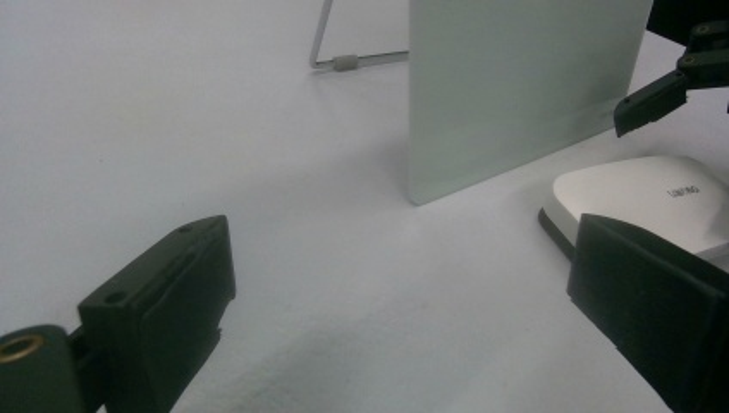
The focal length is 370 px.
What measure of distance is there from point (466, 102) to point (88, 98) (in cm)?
21.8

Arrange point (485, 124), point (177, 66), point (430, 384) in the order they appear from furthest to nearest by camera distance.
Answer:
1. point (177, 66)
2. point (485, 124)
3. point (430, 384)

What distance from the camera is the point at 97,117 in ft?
0.683

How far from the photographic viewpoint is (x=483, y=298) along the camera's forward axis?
16.4cm

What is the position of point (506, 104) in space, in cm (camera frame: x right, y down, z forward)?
(8.0, -5.6, 20.6)

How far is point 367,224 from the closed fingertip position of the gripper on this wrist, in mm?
72

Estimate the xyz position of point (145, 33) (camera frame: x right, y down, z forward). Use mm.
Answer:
(-166, -132, 282)

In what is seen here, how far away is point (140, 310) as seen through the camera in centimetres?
5.8

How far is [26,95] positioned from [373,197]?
207 millimetres

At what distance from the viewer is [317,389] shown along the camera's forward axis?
12.8 cm

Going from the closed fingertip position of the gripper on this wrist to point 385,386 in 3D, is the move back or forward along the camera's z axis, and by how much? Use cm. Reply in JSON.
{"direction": "forward", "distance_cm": 1.9}

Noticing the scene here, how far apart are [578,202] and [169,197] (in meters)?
0.200

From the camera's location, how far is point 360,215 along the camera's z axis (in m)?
0.188

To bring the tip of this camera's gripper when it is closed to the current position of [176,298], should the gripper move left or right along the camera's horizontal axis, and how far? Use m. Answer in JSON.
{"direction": "left", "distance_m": 0.045}

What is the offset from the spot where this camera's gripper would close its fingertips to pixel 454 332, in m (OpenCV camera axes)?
(0.026, 0.045, 0.038)

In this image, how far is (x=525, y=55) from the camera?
0.652 feet

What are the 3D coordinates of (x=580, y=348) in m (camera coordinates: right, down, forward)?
(0.091, 0.060, 0.154)

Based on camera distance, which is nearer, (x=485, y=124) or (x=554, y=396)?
(x=554, y=396)

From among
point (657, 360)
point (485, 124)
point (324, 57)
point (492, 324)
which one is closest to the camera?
point (657, 360)

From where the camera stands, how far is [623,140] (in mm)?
283

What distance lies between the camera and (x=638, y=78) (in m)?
0.375

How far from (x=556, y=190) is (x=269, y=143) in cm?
15.8

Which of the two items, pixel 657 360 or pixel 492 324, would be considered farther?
pixel 492 324

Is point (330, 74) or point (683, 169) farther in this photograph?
point (330, 74)

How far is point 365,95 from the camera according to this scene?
0.891 ft

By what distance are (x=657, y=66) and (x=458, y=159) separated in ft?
1.210

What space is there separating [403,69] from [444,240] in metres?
0.183
